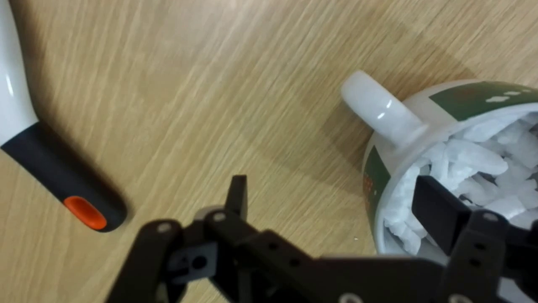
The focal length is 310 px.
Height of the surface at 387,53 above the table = 0 cm
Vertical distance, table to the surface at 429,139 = 9 cm
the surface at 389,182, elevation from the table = 9 cm
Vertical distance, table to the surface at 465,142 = 5 cm
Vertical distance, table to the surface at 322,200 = 0 cm
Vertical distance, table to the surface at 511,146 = 4 cm
